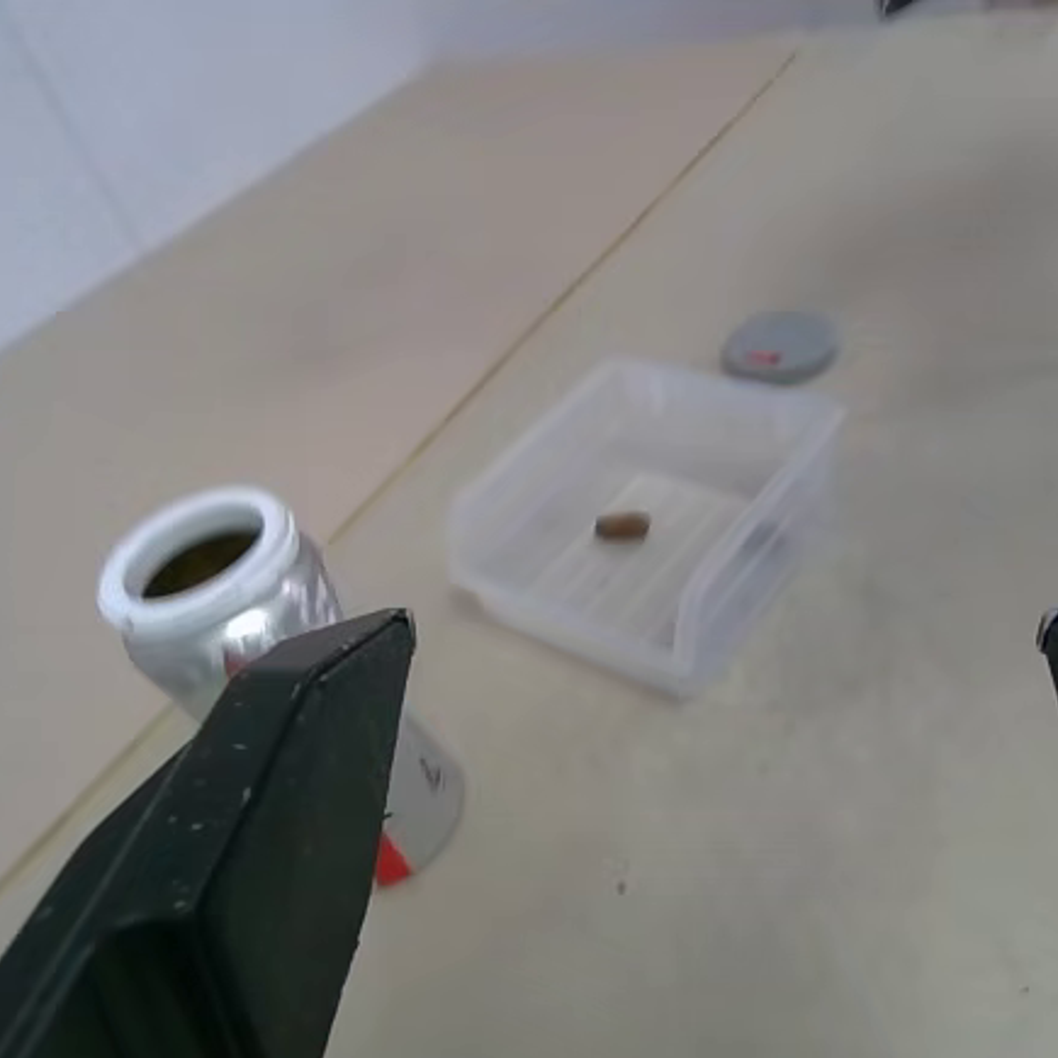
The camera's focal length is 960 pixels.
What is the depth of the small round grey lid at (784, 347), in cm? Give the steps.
Physical size ≈ 4.7 cm
Edges: (726, 347), (837, 347)
Size in pixels = 837 - 726 = 111 px
Depth = focal length · physical size / size in pixels = 960 · 4.7 / 111 = 40.6 cm
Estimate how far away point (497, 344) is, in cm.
46.0
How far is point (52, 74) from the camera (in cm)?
62.5
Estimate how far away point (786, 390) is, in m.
0.38
